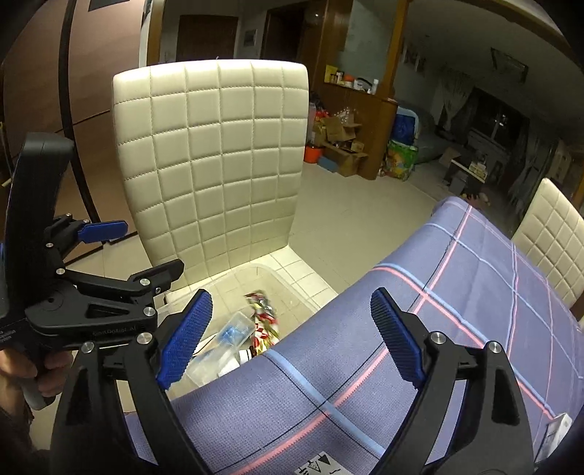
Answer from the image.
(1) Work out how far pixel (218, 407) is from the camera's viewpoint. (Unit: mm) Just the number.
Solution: 116
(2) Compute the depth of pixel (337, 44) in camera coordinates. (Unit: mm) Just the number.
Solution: 1775
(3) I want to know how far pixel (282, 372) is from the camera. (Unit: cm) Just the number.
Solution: 14.4
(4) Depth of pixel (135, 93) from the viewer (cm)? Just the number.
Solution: 22.7
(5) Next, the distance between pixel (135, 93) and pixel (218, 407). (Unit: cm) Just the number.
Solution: 39.5
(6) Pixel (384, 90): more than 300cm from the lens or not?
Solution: Nope
